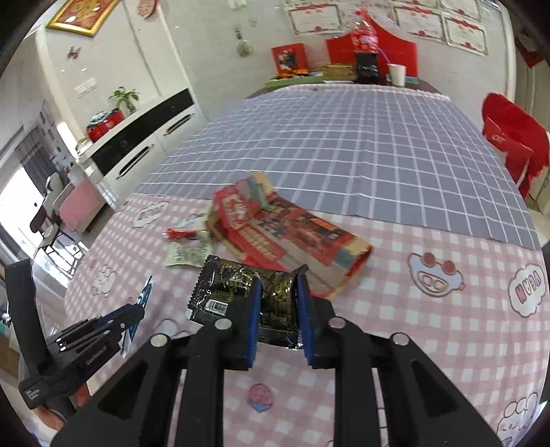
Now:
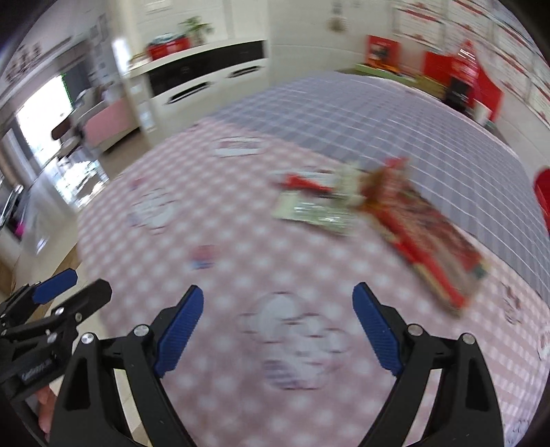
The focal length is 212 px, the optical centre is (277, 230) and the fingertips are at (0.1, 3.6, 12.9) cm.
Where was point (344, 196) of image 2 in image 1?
[199, 235]
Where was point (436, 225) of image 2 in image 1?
[291, 227]
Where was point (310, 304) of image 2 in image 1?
[182, 324]
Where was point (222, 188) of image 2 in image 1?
[138, 253]
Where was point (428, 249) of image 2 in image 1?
[276, 255]
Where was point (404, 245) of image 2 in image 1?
[250, 260]
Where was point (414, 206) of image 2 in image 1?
[269, 217]
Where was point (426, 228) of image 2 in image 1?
[280, 235]
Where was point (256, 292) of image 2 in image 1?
[154, 321]
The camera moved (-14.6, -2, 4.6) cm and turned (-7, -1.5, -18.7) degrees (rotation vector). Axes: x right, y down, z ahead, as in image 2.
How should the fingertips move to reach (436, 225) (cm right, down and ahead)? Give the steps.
In image 1: (291, 227)
Lens distortion: too large to triangulate
Estimated depth ≈ 18.0 cm
Right of the camera ≈ 17.0 cm
Down from the camera ≈ -0.5 cm
From the fingertips = (right, down, depth) − fingertips = (17.0, -0.5, 18.0) − (0.1, 3.6, 12.9) = (16.9, -4.1, 5.1) cm
If I closed now, would that point be between the fingertips? no
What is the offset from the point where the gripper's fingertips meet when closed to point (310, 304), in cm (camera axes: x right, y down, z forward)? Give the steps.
In image 1: (182, 324)
Lens distortion: too large to triangulate
Estimated depth ≈ 16.1 cm
Right of the camera ≈ 2.7 cm
Down from the camera ≈ 5.9 cm
From the fingertips = (right, down, depth) − fingertips = (2.7, 5.9, 16.1) − (0.1, 3.6, 12.9) = (2.6, 2.3, 3.2) cm
If I closed now, would that point be between the fingertips? no
